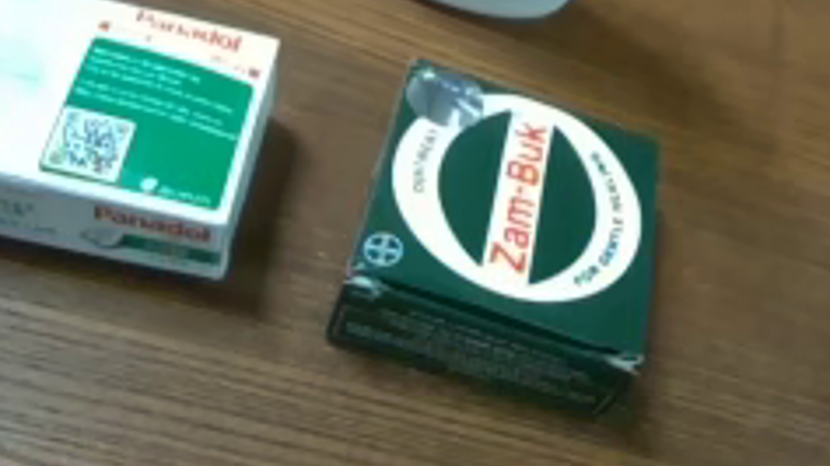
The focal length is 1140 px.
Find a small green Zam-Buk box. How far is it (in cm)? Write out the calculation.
Position in the image: (495, 289)
Edges: (371, 199), (649, 285)
Size in the image = √((649 − 371)² + (285 − 199)²) = 291 px
Real size ≈ 6.0 cm
Distance = focal length × real size ÷ size in the image = 1140 × 6.0 ÷ 291 = 23.5 cm
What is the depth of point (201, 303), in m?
0.233
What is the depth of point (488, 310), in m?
0.223
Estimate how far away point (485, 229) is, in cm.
23.5
